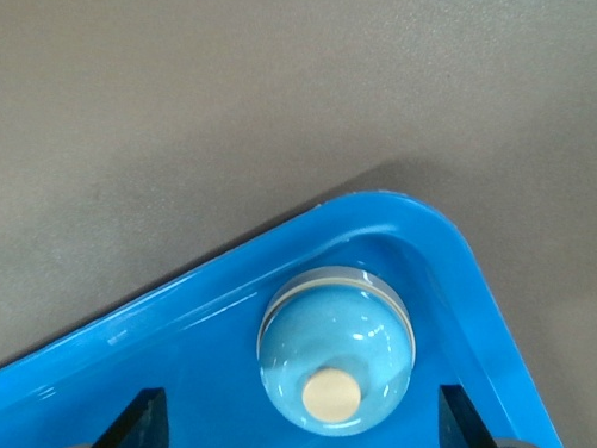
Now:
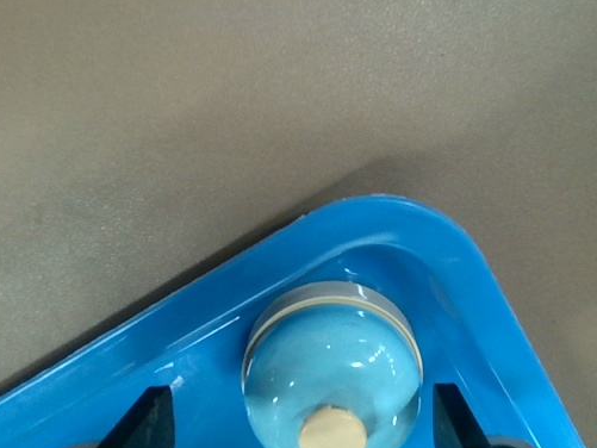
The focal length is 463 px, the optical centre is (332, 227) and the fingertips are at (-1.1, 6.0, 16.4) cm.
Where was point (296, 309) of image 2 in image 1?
[308, 286]
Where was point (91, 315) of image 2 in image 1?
[132, 281]
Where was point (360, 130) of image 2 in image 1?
[374, 137]
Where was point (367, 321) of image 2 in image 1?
[369, 301]
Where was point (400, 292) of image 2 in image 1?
[401, 281]
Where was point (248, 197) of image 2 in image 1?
[274, 188]
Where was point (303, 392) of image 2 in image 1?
[310, 356]
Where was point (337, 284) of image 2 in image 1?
[346, 269]
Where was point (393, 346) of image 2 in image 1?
[391, 325]
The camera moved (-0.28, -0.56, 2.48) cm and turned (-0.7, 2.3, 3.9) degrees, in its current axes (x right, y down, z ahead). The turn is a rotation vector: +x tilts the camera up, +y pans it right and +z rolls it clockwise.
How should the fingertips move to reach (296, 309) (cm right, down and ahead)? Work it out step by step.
In image 1: (308, 286)
Lens distortion: small
With the camera's turn undone = (308, 286) rotated by (0.7, -2.3, -3.9) degrees = (293, 283)
Parallax in y = 283 - 309 = -26 px
Pixels from centre = 283 - 227 = 56 px
Depth = (focal length * move down - pixels from centre * move ahead) / parallax = (463 * (-0.56) - 56 * 2.48) / (-26) = (-259.28 - 138.88) / (-26) = -398.16 / (-26) = 15.3 cm
Right of the camera = (x - centre x) * depth / focal length = (296 - 332) * 15.3 / 463 = -1.2 cm
Down from the camera = (y - centre y) * depth / focal length = (309 - 227) * 15.3 / 463 = 2.7 cm
Offset = (right, down, depth) - fingertips = (-1.2, 2.7, 15.3) - (-1.1, 6.0, 16.4) = (-0.1, -3.3, -1.1) cm
Between the fingers? no
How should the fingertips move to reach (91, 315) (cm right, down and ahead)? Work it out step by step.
In image 1: (132, 281)
Lens distortion: small
With the camera's turn undone = (132, 281) rotated by (0.7, -2.3, -3.9) degrees = (114, 291)
Parallax in y = 291 - 315 = -24 px
Pixels from centre = 291 - 227 = 64 px
Depth = (focal length * move down - pixels from centre * move ahead) / parallax = (463 * (-0.56) - 64 * 2.48) / (-24) = (-259.28 - 158.72) / (-24) = -418 / (-24) = 17.4 cm
Right of the camera = (x - centre x) * depth / focal length = (91 - 332) * 17.4 / 463 = -9.1 cm
Down from the camera = (y - centre y) * depth / focal length = (315 - 227) * 17.4 / 463 = 3.3 cm
Offset = (right, down, depth) - fingertips = (-9.1, 3.3, 17.4) - (-1.1, 6.0, 16.4) = (-8.0, -2.7, 1.0) cm
Between the fingers? no
